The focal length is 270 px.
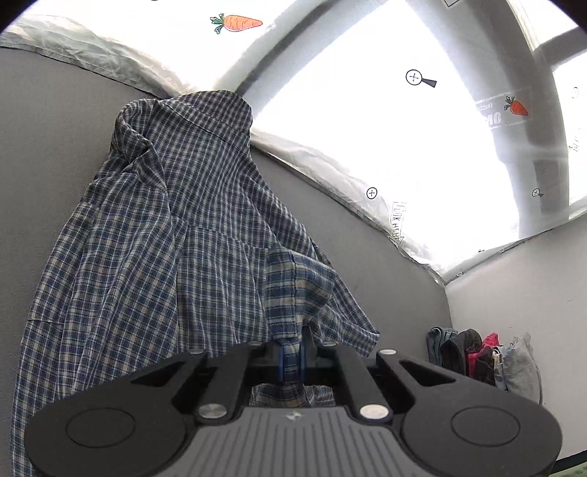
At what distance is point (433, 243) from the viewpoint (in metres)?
0.705

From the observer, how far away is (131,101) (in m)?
0.296

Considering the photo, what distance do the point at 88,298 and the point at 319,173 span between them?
44.8 cm

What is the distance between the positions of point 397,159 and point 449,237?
0.339m

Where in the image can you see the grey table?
(44, 139)

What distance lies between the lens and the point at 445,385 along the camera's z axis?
64 mm

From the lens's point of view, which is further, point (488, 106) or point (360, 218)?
point (360, 218)

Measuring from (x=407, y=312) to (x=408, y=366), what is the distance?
565 millimetres

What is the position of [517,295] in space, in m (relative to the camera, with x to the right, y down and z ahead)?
(0.711, 0.089, 0.642)

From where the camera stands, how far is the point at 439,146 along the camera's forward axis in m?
0.427

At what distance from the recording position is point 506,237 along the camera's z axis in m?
0.639

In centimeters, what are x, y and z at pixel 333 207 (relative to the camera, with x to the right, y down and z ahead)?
(8.4, -11.9, 53.9)

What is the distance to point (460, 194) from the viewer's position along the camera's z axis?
0.535 meters

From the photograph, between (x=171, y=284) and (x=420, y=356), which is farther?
(x=420, y=356)

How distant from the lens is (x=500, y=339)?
64.6 centimetres

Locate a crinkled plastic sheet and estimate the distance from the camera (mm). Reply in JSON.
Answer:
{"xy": [330, 161], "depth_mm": 497}

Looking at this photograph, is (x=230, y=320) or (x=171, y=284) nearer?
(x=171, y=284)

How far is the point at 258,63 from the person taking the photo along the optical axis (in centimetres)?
31.5

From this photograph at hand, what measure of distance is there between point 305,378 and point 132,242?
0.207 metres
